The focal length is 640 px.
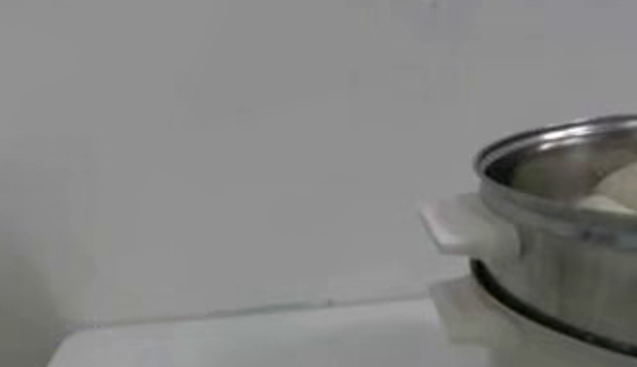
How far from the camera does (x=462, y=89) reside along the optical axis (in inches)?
27.72

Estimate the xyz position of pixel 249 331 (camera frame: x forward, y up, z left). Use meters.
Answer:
(0.704, -0.167, 0.079)

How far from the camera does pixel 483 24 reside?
0.689m

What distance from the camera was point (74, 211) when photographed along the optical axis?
0.701 meters

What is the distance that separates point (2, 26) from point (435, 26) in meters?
0.450

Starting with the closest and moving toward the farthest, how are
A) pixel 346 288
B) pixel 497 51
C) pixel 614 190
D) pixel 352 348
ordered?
pixel 614 190, pixel 352 348, pixel 497 51, pixel 346 288

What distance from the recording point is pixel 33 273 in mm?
714

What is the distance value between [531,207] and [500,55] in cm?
37.0

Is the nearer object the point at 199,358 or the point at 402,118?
the point at 199,358

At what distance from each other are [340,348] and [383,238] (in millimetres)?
146

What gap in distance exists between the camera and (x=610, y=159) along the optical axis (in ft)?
1.743

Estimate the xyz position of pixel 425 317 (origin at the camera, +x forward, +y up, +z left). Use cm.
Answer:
(70.3, -14.8, -11.5)

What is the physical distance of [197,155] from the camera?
0.699m

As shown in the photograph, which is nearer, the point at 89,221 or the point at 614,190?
the point at 614,190

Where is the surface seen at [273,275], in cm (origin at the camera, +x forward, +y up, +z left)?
(74.0, -10.8, 5.5)

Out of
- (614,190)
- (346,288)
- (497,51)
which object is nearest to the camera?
(614,190)

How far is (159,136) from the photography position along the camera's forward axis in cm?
68.9

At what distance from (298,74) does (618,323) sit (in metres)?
0.434

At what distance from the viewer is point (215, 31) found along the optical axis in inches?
26.31

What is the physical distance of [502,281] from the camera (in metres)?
0.407

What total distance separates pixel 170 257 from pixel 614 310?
1.660ft

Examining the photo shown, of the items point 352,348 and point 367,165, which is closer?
point 352,348

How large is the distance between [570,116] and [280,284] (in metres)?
0.365
